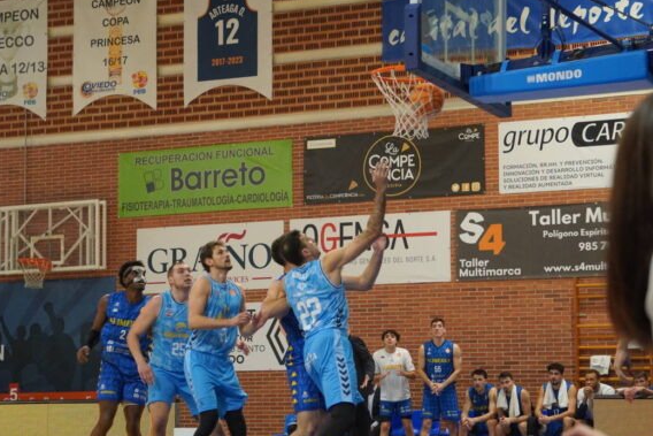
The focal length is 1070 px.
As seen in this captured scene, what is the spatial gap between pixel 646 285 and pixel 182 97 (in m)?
18.2

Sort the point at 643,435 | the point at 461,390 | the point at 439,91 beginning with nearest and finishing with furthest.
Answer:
the point at 643,435 < the point at 439,91 < the point at 461,390

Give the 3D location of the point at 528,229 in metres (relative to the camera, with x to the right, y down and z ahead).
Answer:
(3.19, 0.18, 17.03)

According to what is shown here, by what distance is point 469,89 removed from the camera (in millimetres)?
10462

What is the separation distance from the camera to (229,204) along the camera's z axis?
751 inches

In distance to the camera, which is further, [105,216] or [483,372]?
[105,216]

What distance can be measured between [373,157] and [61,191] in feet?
20.3

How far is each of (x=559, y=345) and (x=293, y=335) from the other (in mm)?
8245

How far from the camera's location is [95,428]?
1116cm

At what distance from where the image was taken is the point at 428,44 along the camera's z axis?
397 inches

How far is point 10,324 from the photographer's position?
65.6 ft

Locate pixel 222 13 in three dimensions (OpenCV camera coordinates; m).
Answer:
(-1.89, -3.71, 19.48)

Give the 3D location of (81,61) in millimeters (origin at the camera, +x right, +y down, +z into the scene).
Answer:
(-4662, -2970, 20371)

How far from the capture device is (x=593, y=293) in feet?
54.1

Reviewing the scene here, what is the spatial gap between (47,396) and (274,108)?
6634mm

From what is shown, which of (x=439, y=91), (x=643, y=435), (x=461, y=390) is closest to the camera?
(x=643, y=435)

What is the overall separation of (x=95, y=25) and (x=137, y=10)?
913 mm

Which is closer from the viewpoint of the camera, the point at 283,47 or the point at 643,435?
the point at 643,435

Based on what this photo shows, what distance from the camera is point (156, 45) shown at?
19919 mm

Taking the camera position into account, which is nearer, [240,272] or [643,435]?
[643,435]

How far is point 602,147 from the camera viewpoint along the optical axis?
658 inches

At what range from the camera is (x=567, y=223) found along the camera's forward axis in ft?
55.2

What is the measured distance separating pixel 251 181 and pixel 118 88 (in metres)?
3.28
